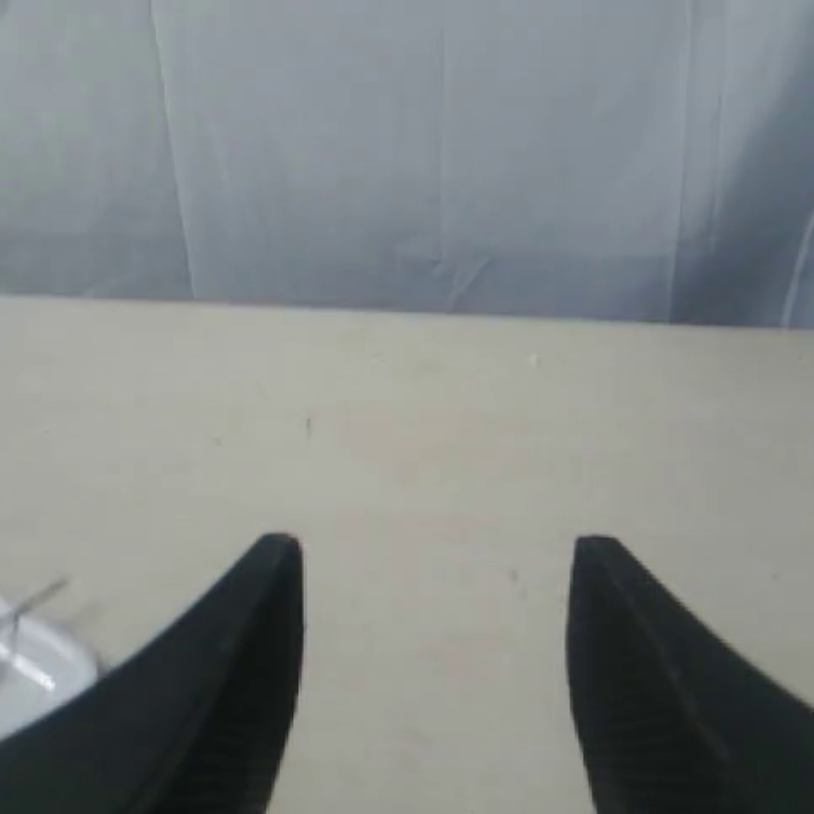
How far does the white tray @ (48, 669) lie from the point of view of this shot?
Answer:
The white tray @ (48, 669) sits about 0.353 metres away.
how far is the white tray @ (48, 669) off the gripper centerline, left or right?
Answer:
Close to 0.163 metres to the left.
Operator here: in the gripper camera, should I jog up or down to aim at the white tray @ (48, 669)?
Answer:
Down from the camera's view.
